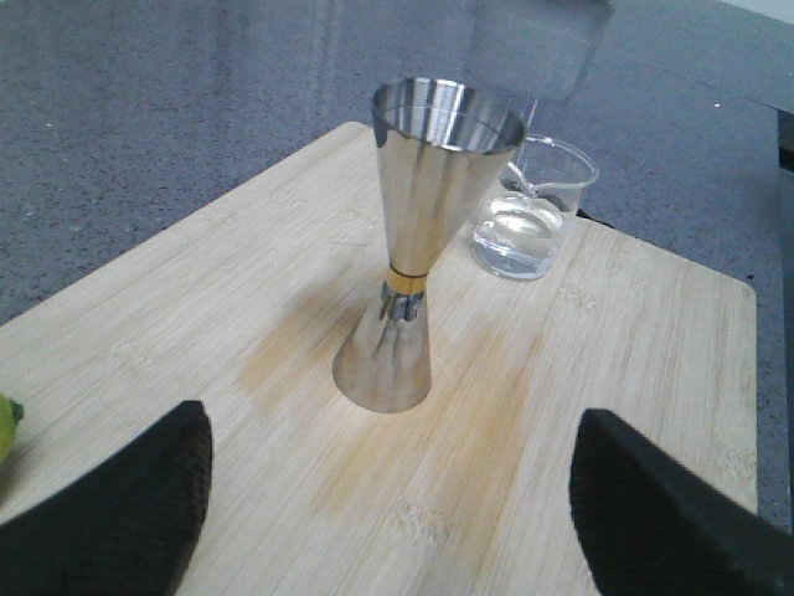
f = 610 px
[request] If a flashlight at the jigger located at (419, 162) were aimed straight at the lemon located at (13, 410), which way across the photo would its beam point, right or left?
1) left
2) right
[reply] 1
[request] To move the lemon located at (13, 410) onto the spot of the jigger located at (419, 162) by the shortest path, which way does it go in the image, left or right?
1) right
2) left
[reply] 1
